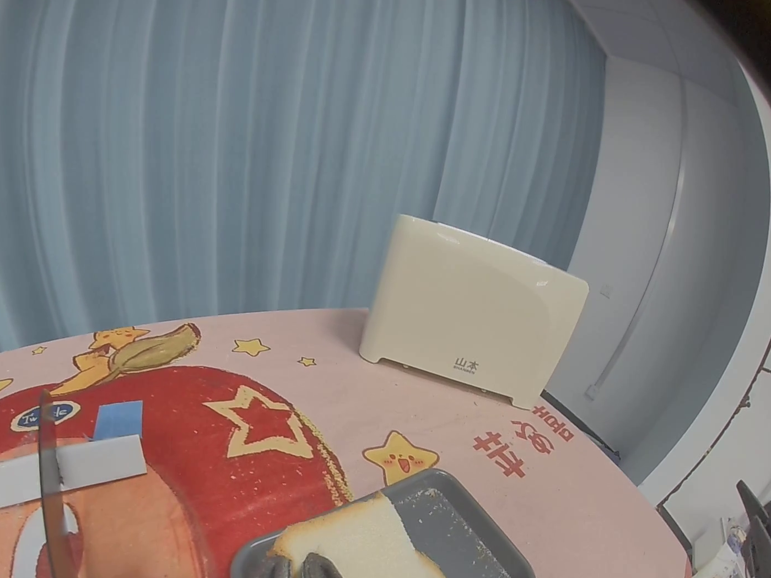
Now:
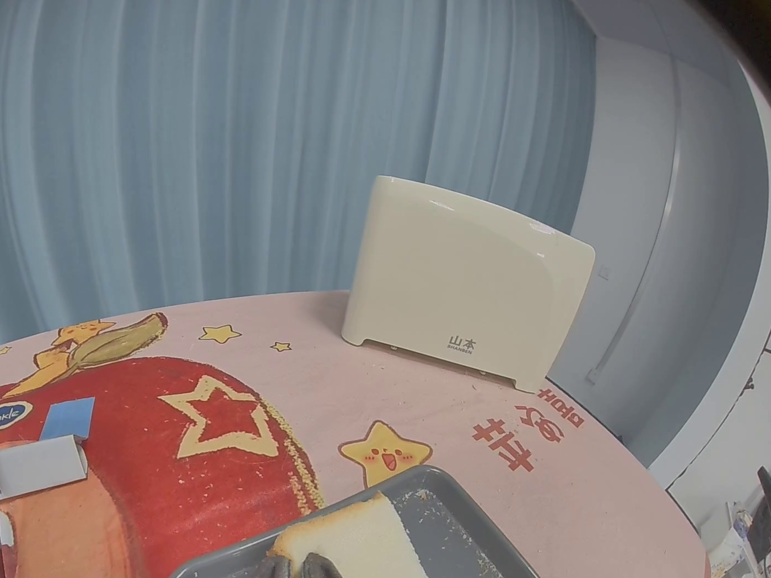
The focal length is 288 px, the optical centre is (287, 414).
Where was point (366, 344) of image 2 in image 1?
[381, 362]
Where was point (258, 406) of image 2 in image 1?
[292, 415]
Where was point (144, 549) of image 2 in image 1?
[206, 533]
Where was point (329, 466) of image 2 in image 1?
[355, 468]
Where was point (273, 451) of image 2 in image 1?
[309, 454]
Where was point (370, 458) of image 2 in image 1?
[388, 461]
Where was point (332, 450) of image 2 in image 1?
[357, 455]
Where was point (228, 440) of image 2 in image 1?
[270, 443]
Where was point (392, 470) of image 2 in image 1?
[406, 472]
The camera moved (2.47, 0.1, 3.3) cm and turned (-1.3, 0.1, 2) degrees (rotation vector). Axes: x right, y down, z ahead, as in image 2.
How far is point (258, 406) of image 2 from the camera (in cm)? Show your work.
In image 1: (292, 415)
Lens distortion: small
With the camera's turn undone = (292, 415) rotated by (1.3, -0.1, -2) degrees = (291, 408)
Parallax in x = 291 - 258 = 33 px
Pixels from centre = 291 - 287 = 4 px
Depth = (focal length * move right - pixels from centre * move ahead) / parallax = (288 * 2.47 - 4 * 3.3) / 33 = (711.36 - 13.2) / 33 = 698.16 / 33 = 21.2 cm
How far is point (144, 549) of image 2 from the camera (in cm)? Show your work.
In image 1: (206, 533)
Lens distortion: too large to triangulate
Depth: about 12.2 cm
